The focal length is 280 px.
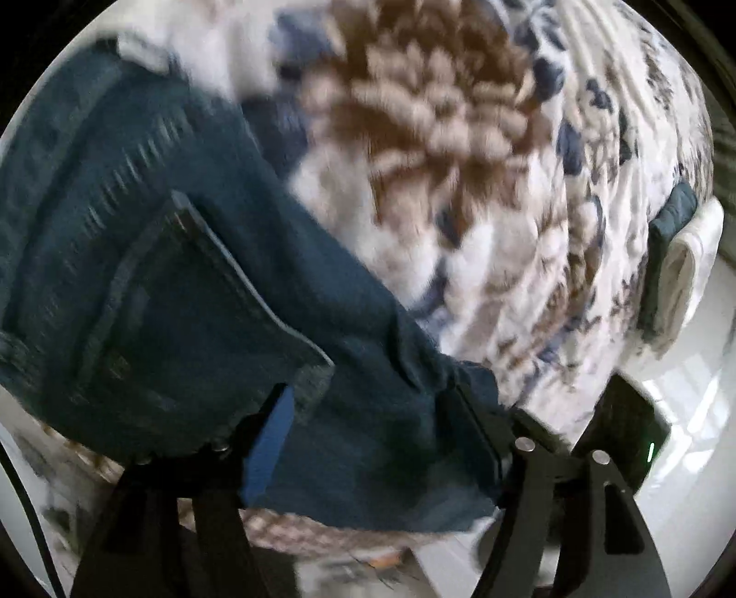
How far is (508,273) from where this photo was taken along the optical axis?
161 millimetres

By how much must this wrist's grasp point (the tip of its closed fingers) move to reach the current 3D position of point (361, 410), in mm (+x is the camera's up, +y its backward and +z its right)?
(-18, -16, -4)

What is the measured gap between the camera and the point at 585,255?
166 mm

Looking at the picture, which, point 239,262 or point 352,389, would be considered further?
point 352,389

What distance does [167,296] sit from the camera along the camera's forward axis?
9.1 cm

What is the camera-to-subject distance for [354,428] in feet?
0.495

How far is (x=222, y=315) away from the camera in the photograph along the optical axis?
10.1 centimetres

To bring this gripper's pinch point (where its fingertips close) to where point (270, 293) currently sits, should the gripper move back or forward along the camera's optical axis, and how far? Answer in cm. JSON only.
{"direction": "back", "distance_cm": 2.5}

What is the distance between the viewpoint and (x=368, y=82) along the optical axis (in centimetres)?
9.5

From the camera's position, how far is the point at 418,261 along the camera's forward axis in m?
0.141

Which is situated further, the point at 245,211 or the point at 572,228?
the point at 572,228

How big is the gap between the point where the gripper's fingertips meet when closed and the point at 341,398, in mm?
19

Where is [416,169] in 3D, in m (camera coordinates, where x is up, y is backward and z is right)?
(0.068, -0.121, 0.022)

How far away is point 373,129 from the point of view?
4.21 inches

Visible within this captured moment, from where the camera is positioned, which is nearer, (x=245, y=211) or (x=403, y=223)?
(x=245, y=211)

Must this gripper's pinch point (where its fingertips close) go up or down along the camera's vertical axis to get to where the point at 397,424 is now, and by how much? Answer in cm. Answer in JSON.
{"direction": "down", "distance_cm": 2.9}

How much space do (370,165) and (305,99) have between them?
0.043m

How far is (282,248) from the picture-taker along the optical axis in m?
0.100

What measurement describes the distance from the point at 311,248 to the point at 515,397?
206mm

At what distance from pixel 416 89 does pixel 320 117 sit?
0.049 meters

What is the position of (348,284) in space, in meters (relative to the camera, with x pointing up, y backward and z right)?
(0.012, -0.117, -0.009)

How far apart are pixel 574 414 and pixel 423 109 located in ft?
1.404

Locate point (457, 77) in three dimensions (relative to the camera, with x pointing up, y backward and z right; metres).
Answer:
(0.120, -0.102, 0.044)

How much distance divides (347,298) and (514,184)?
0.119 meters

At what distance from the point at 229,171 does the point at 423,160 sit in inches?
3.44
